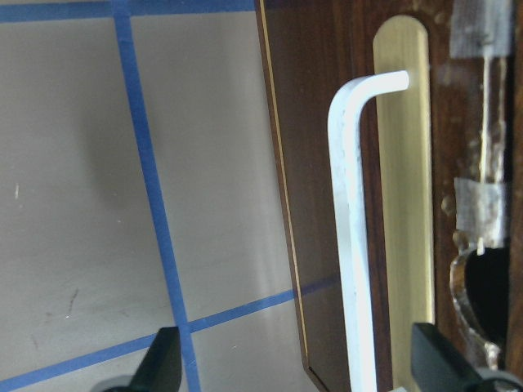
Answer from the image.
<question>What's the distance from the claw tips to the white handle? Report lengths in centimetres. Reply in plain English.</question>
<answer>My estimate: 9.6 centimeters.</answer>
